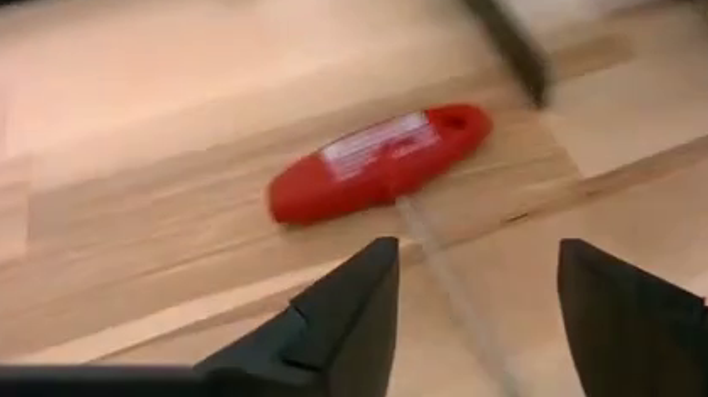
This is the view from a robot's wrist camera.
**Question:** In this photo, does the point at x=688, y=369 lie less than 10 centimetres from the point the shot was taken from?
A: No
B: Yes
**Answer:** B: Yes

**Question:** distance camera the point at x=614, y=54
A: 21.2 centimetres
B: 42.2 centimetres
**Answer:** A: 21.2 centimetres

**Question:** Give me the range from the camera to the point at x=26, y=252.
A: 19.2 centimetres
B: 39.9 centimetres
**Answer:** A: 19.2 centimetres

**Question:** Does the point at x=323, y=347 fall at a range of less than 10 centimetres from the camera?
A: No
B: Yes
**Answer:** B: Yes

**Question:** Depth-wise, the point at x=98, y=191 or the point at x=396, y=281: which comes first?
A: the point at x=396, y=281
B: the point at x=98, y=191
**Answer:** A: the point at x=396, y=281

